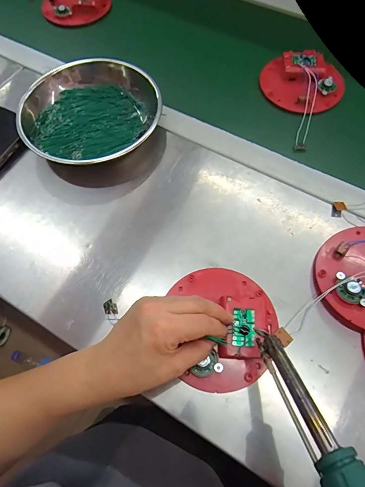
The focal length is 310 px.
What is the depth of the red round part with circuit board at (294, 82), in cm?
46.7
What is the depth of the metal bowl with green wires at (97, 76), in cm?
43.0
